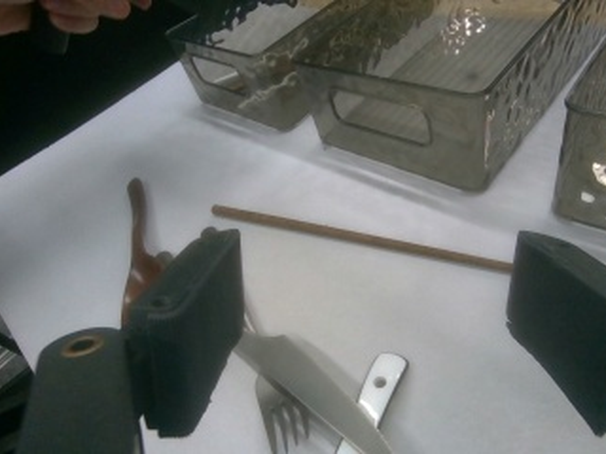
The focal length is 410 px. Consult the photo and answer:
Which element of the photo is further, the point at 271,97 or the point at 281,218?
the point at 271,97

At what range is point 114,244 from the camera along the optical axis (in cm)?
35.0

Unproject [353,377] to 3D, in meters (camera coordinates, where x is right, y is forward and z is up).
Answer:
(0.026, 0.213, -0.078)

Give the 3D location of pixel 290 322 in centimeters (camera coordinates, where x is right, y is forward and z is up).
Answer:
(-0.7, 24.7, -5.7)

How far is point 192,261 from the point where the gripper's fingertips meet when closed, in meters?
0.048

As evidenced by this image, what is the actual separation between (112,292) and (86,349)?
26.7cm

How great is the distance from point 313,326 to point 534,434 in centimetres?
12.2

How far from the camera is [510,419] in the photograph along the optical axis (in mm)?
176

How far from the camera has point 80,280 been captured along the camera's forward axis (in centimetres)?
33.3

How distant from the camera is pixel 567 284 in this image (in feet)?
0.241

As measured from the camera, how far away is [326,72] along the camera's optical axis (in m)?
0.282

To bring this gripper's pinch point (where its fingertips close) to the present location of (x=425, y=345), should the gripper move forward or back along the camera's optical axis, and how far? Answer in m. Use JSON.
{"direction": "forward", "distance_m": 0.100}

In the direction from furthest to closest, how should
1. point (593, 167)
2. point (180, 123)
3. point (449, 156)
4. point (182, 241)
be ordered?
point (180, 123) → point (182, 241) → point (449, 156) → point (593, 167)

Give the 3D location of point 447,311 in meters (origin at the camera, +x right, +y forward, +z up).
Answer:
(0.080, 0.220, -0.046)

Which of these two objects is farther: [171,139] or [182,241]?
[171,139]

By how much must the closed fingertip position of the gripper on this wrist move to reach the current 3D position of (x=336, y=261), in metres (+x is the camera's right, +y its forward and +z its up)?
(0.003, 0.155, -0.016)

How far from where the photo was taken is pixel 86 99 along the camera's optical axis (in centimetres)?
71.8

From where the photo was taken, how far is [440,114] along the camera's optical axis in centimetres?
23.6

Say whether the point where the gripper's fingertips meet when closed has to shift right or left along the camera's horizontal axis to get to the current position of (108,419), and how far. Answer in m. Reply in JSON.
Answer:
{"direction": "left", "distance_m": 0.042}

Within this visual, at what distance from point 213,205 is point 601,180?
0.270m

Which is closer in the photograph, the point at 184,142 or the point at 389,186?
the point at 389,186

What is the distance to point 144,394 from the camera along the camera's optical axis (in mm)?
70

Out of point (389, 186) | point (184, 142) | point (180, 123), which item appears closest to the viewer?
point (389, 186)

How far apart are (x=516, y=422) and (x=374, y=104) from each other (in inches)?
8.70

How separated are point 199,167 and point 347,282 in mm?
203

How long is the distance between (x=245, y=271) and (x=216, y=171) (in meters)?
0.126

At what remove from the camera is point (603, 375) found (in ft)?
0.214
